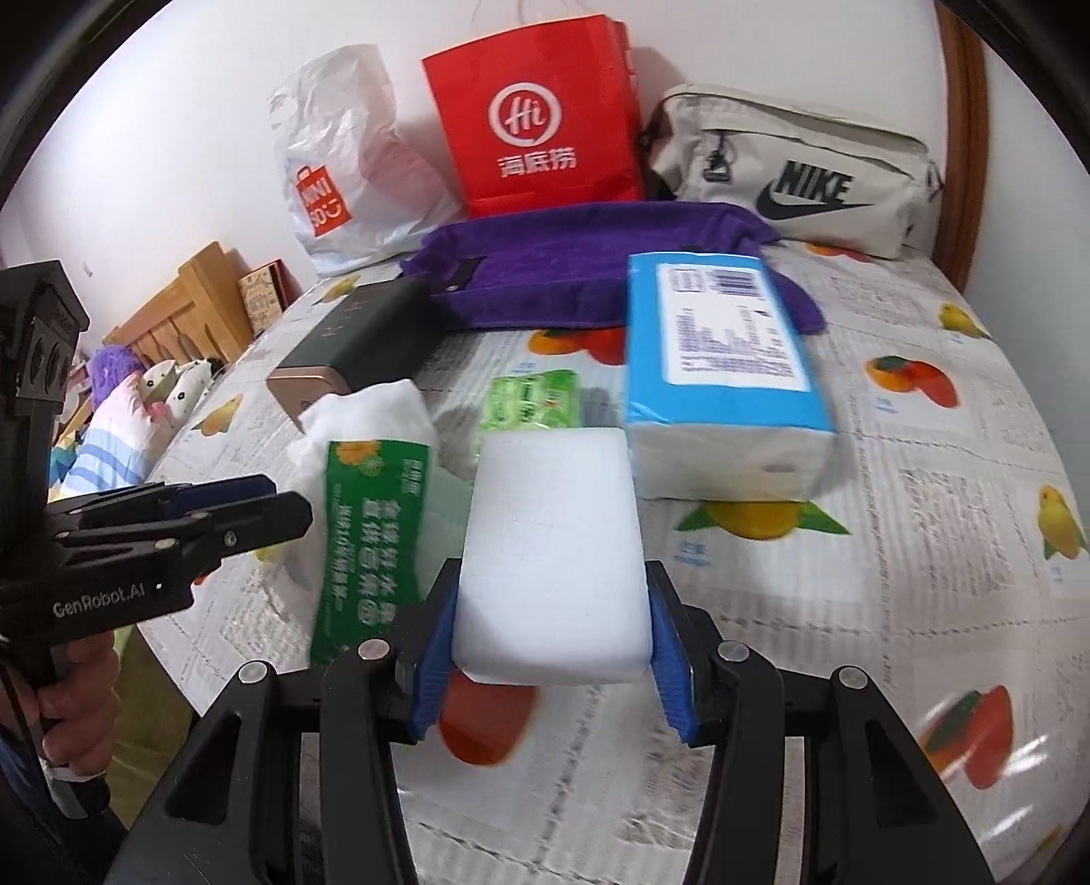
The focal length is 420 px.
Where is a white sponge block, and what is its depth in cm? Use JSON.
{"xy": [554, 606], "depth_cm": 10.1}
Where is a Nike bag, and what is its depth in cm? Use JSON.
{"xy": [830, 176], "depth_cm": 29.7}
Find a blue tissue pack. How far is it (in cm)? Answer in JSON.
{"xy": [724, 407], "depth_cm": 15.6}
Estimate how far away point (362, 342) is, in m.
0.246
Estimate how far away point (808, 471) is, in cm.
16.4
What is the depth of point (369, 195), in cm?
40.7
